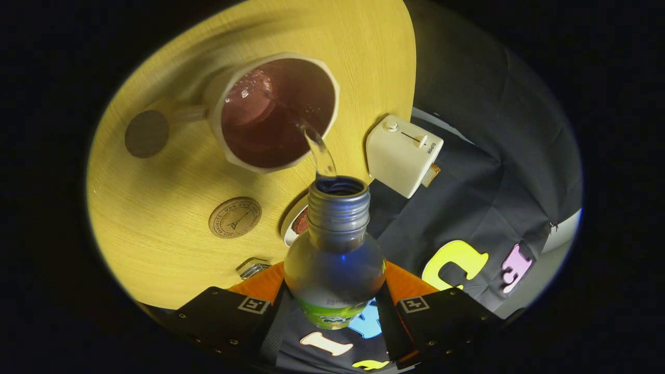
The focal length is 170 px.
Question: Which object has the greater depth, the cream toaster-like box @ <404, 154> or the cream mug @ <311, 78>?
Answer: The cream toaster-like box

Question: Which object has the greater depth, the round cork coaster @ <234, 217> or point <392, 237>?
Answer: Point <392, 237>

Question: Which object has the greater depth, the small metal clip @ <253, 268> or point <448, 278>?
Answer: Point <448, 278>

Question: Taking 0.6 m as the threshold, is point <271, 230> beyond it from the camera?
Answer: Nope

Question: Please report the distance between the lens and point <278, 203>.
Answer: About 28.8 cm

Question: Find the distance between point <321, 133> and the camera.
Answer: About 10.9 cm

